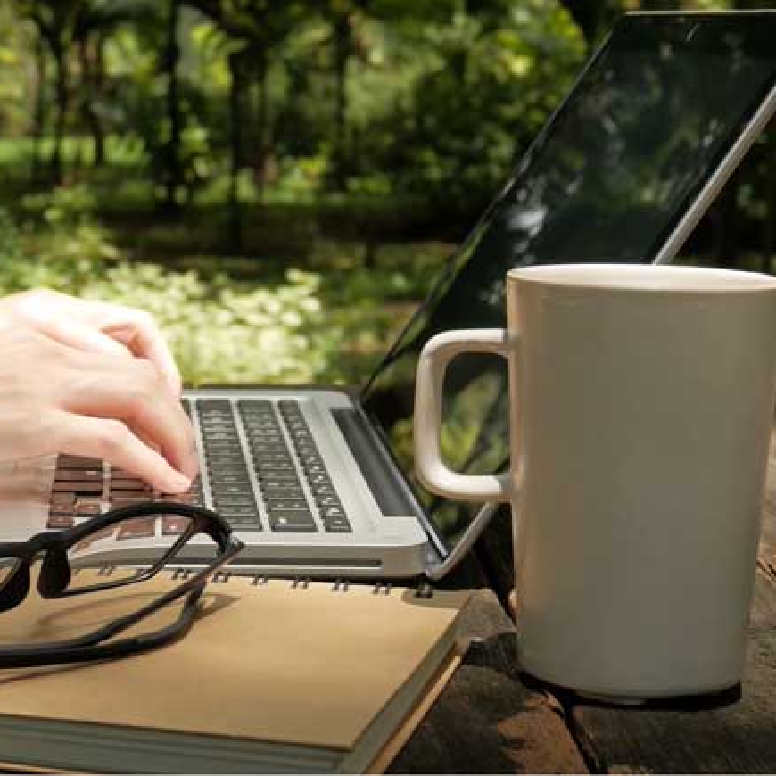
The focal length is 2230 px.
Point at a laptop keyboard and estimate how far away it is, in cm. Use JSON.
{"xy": [231, 477], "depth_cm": 92.6}
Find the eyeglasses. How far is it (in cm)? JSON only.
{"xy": [59, 580], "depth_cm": 73.9}
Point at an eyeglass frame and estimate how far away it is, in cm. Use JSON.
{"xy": [56, 587], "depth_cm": 74.0}
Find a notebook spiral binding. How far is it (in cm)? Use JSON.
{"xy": [175, 575], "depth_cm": 77.5}
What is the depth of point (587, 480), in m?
0.710
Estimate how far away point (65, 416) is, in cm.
87.8
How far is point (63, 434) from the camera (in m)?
0.874
